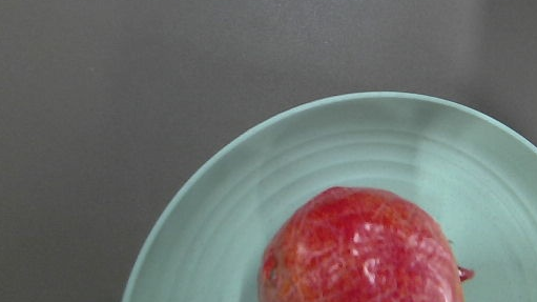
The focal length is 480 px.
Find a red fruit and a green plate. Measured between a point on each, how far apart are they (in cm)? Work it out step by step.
Red fruit: at (380, 297), depth ≈ 16.7 cm
Green plate: at (518, 225), depth ≈ 24.3 cm
Offset in the image plane ≈ 8.0 cm
Depth offset = 24.3 − 16.7 = 7.6 cm
Distance = √(offset in the image plane² + depth offset²) = √(8.0² + 7.6²) = 11.0 cm
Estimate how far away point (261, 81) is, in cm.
24.1
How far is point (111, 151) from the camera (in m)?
0.227
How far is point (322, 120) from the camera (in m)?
0.223
